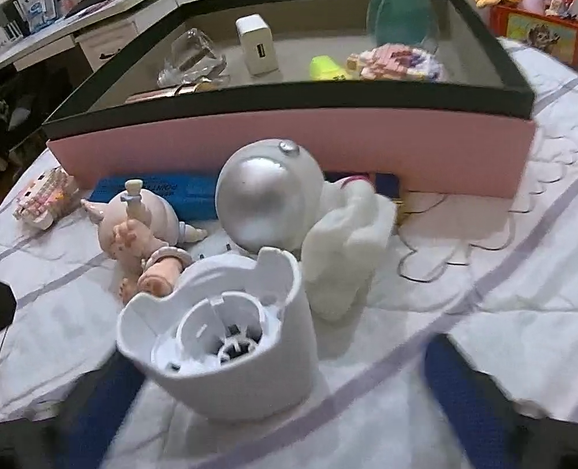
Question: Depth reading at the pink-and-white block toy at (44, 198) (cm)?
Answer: Approx. 19.3 cm.

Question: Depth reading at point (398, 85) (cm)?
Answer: Approx. 12.8 cm.

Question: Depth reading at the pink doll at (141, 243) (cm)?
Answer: Approx. 13.4 cm.

